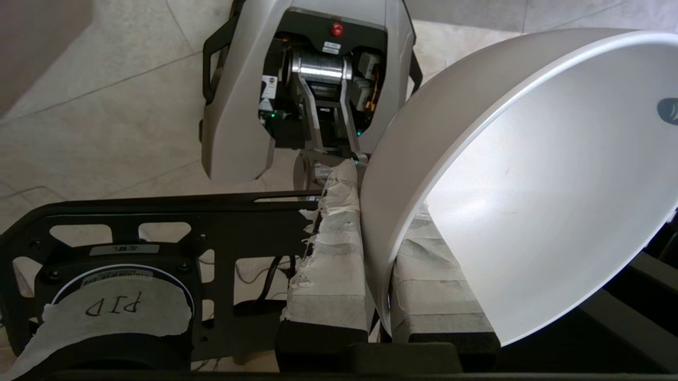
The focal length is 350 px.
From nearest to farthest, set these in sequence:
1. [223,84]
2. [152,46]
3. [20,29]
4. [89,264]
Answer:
[89,264] < [20,29] < [223,84] < [152,46]

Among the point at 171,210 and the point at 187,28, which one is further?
the point at 187,28

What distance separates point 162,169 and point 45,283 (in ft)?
3.524

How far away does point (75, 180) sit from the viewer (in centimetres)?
113.2

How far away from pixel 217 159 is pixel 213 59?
0.834 feet

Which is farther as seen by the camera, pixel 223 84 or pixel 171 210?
pixel 223 84

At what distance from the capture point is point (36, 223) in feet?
0.720

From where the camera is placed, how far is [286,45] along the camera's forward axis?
880 millimetres

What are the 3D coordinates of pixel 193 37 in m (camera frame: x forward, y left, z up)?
(0.963, 0.411, 0.444)

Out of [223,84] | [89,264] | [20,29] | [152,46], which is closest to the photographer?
[89,264]

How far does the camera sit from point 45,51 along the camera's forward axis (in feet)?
1.963

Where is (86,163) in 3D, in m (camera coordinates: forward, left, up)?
(1.104, 0.819, 0.103)

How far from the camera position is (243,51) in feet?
2.582

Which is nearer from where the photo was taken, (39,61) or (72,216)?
(72,216)

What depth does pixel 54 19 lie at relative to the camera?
0.630 metres

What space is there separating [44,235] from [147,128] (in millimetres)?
991

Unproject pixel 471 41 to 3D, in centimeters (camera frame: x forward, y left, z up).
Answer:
(119.5, -46.0, 53.6)

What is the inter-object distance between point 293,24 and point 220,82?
0.231 m

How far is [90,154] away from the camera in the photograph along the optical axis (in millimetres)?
1090

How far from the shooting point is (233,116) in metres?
0.869

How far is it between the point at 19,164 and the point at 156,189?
0.382m

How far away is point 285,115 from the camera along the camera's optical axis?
1.002 m
